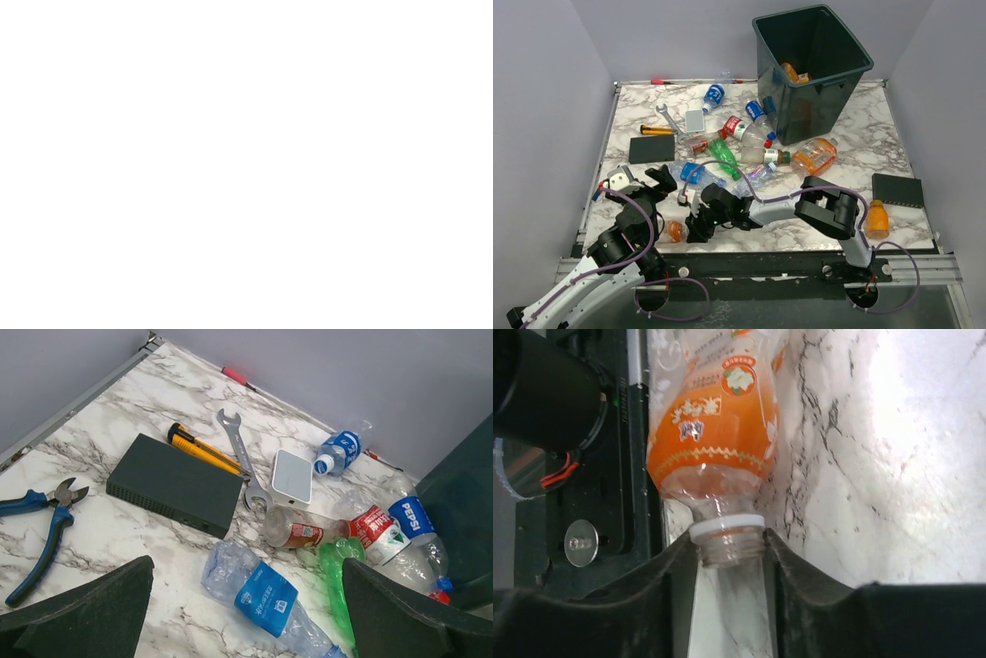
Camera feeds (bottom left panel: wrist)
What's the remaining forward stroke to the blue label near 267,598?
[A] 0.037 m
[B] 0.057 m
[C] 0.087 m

[C]

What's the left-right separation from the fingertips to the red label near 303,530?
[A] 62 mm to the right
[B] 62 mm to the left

[A]

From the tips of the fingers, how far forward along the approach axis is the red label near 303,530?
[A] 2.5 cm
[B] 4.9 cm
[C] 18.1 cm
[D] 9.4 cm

[C]

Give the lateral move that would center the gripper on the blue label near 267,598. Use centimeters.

1.3 cm to the right

